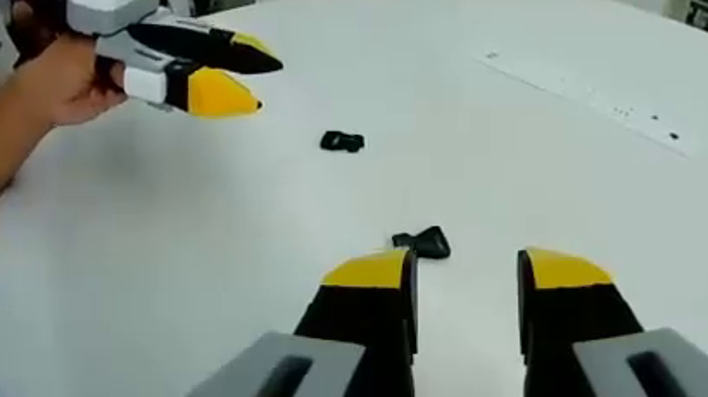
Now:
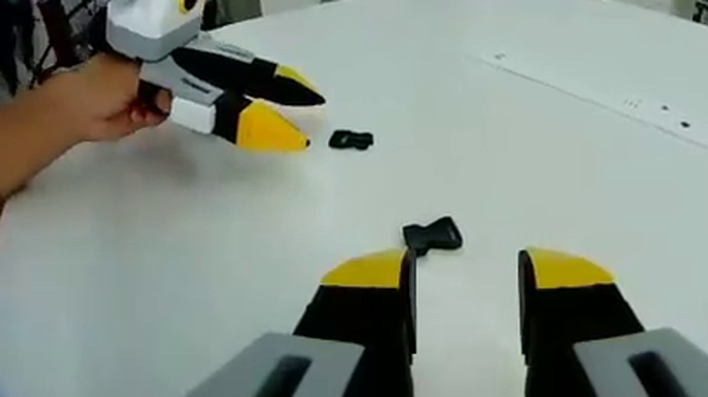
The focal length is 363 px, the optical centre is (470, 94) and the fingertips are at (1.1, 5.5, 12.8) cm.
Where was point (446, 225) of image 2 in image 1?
[434, 234]
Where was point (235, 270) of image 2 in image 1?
[227, 273]
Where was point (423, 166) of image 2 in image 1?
[414, 170]
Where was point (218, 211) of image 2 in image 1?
[207, 213]
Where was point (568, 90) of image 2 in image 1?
[559, 94]
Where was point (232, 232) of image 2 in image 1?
[222, 236]
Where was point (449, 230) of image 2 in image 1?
[437, 240]
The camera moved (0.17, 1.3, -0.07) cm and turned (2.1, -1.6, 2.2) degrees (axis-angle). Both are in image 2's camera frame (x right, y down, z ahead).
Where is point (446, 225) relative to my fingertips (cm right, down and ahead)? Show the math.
Same point in image 1: (434, 234)
Lens distortion: too large to triangulate
Depth by eye ≈ 18.5 cm
Right of the camera ≈ -1.3 cm
Down from the camera ≈ 7.0 cm
From the fingertips = (right, down, depth) - fingertips = (-1.3, 7.0, 18.5) - (1.1, 5.5, 12.8) = (-2.4, 1.5, 5.7) cm
Between the fingers? no
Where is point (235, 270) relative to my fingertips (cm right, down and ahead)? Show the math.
Same point in image 1: (227, 273)
Lens distortion: too large to triangulate
Depth by eye ≈ 14.6 cm
Right of the camera ≈ -12.5 cm
Down from the camera ≈ 9.4 cm
From the fingertips = (right, down, depth) - fingertips = (-12.5, 9.4, 14.6) - (1.1, 5.5, 12.8) = (-13.6, 3.9, 1.8) cm
Between the fingers? no
